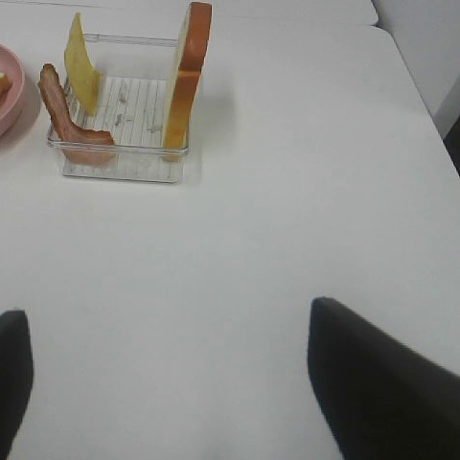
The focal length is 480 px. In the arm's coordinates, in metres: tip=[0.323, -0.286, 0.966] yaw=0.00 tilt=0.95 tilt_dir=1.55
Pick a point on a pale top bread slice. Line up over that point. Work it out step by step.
Pale top bread slice: pixel (183, 81)
Spot straight below the gripper: (143, 459)
Error right in the picture ~ 0.029 m
Error up in the picture ~ 0.289 m
Picture right, in the arm's axes = (cos(yaw), sin(yaw)) = (cos(0.00), sin(0.00)) = (1.000, 0.000)
Picture up, in the arm's axes = (-sin(yaw), cos(yaw)) = (0.000, 1.000)
Move = error right * picture right + error up * picture up = 0.029 * (1.000, 0.000) + 0.289 * (0.000, 1.000) = (0.029, 0.289) m
Target = tip + move = (0.323, -0.286) + (0.029, 0.289) = (0.352, 0.003) m
Distance to move = sqrt(0.029**2 + 0.289**2) = 0.290 m
Lined up already (within 0.02 m)? 0.290 >= 0.02, so no
